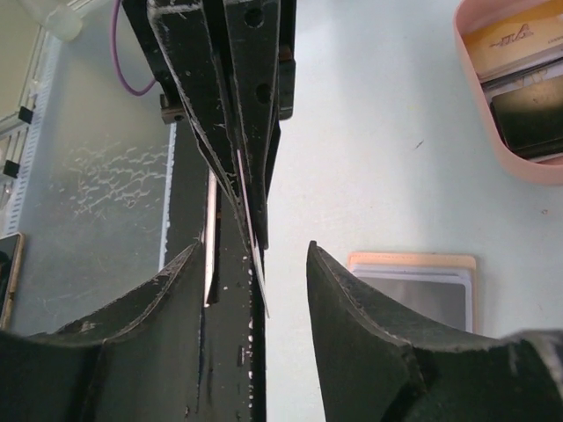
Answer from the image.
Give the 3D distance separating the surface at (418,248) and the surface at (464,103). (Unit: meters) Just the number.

0.145

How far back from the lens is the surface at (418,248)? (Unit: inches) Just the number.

13.3

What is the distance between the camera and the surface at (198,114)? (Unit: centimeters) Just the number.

16.9

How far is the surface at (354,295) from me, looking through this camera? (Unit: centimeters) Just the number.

9.7

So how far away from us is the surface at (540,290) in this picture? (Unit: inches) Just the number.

11.4

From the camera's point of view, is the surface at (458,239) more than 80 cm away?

No.

